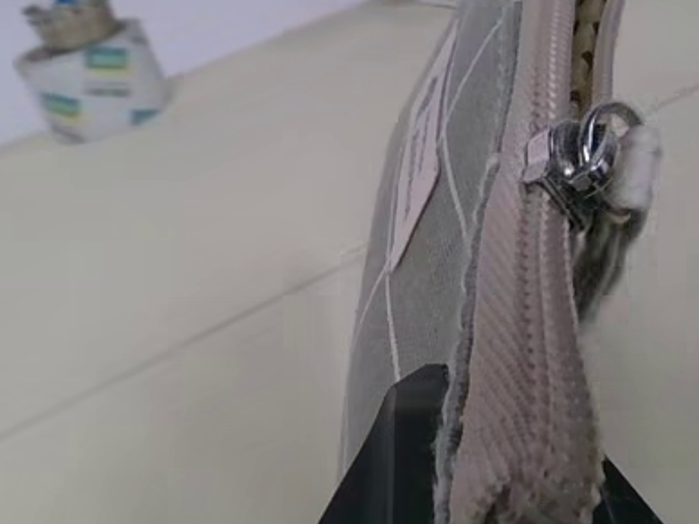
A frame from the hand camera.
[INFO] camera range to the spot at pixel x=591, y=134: 8 cm
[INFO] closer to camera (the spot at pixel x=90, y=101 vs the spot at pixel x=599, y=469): the spot at pixel x=599, y=469
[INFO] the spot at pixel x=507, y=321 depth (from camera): 7 cm
